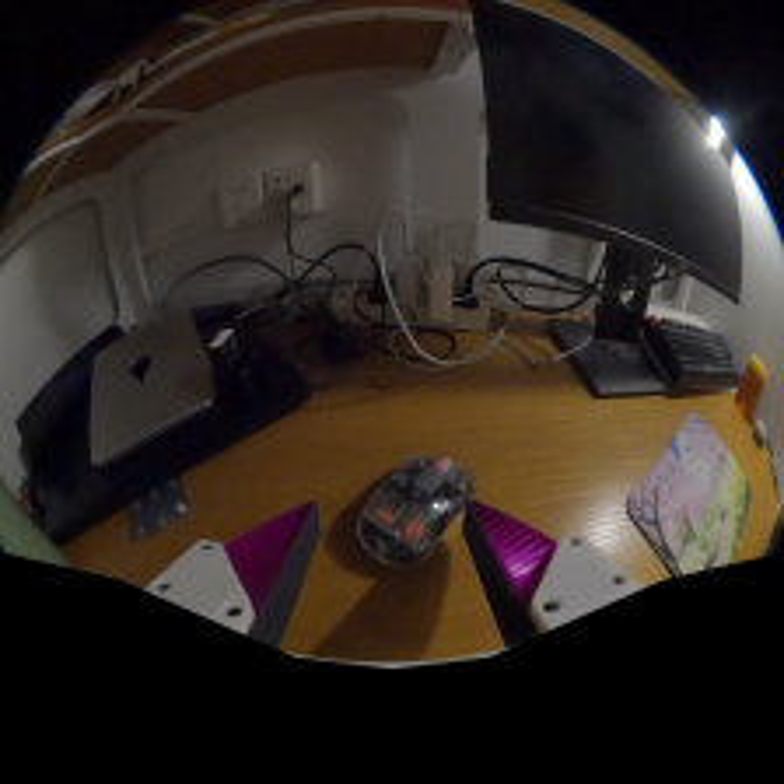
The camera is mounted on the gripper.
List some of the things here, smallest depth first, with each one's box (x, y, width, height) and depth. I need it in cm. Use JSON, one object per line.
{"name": "transparent computer mouse", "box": [357, 455, 119, 112], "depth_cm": 19.3}
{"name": "white wall socket", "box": [262, 161, 64, 53], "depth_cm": 36.8}
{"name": "white wall socket", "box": [220, 175, 46, 53], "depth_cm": 38.1}
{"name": "white charging cable", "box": [374, 210, 137, 161], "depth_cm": 39.5}
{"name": "white power strip", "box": [329, 284, 161, 48], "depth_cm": 42.4}

